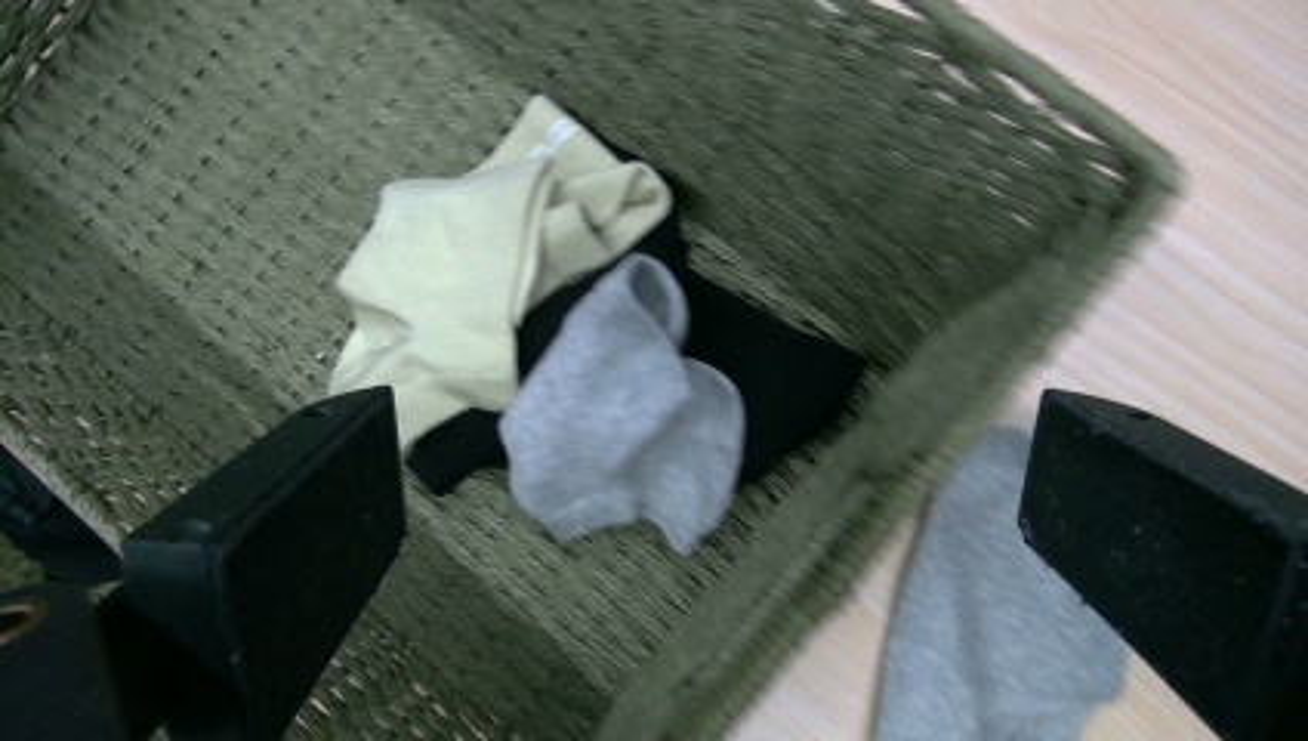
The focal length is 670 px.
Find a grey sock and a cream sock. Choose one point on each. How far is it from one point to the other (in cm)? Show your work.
Grey sock: at (624, 418), depth ≈ 21.8 cm
Cream sock: at (482, 239), depth ≈ 23.7 cm
Gap in the image plane ≈ 8.0 cm
Depth gap = 23.7 - 21.8 = 1.9 cm
Distance = sqrt(gap in the image plane^2 + depth gap^2) = sqrt(8.0^2 + 1.9^2) = 8.2 cm
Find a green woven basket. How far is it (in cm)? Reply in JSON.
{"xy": [923, 196], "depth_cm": 21.9}
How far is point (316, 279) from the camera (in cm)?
28.4
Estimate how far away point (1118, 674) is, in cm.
25.1
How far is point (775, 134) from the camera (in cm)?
26.0
